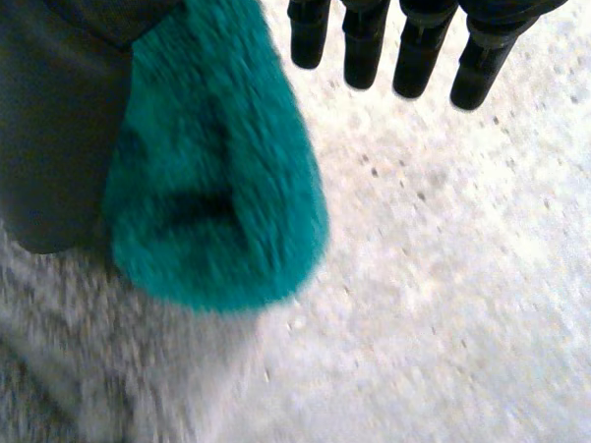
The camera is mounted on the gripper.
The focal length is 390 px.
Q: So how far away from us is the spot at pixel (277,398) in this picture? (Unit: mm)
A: 576 mm
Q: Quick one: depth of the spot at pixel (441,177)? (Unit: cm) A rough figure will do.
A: 54 cm
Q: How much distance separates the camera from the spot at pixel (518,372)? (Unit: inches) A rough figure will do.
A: 22 in
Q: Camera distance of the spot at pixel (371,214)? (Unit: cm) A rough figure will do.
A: 54 cm
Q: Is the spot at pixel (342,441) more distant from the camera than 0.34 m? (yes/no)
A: yes
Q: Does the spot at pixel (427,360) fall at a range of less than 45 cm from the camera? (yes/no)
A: no
